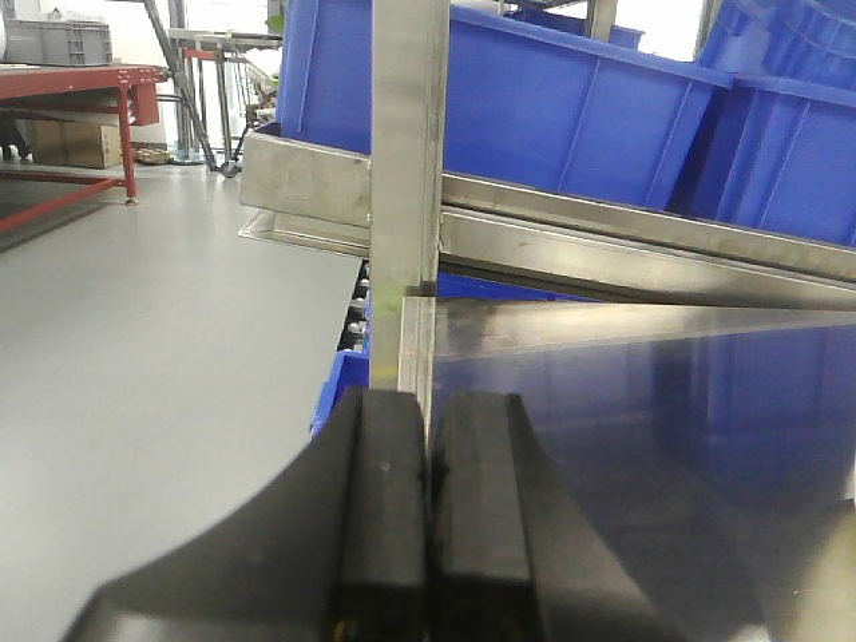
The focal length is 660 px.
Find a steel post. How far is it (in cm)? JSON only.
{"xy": [404, 186], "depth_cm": 56.2}
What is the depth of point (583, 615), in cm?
6.5
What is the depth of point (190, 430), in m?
1.52
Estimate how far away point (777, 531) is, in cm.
29.9
